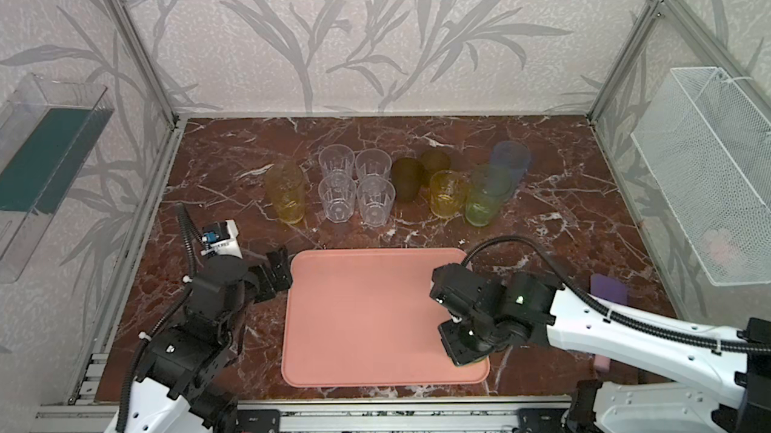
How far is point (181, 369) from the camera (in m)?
0.529
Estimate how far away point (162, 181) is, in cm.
112.5
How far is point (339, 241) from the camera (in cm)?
99.4
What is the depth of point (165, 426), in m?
0.506
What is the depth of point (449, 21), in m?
1.067
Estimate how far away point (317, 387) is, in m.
0.798
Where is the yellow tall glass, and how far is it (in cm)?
(283, 179), 108.6 cm
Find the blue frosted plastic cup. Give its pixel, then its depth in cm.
(507, 159), 100.4 cm
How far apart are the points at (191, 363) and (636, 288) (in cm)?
86.6
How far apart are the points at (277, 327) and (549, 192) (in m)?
0.698
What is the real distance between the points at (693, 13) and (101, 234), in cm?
133.5
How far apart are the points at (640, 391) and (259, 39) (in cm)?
99.9
